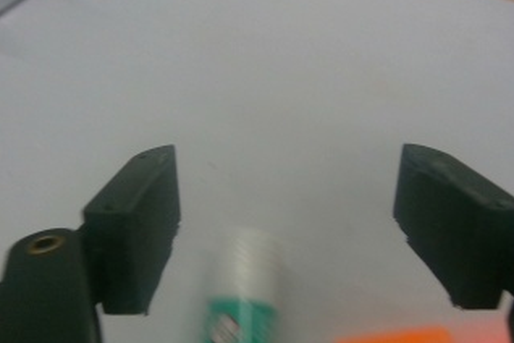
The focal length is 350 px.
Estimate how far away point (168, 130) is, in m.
0.187
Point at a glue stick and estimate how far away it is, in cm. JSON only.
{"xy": [243, 295], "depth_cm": 11.9}
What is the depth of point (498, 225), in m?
0.068
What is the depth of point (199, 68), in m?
0.214
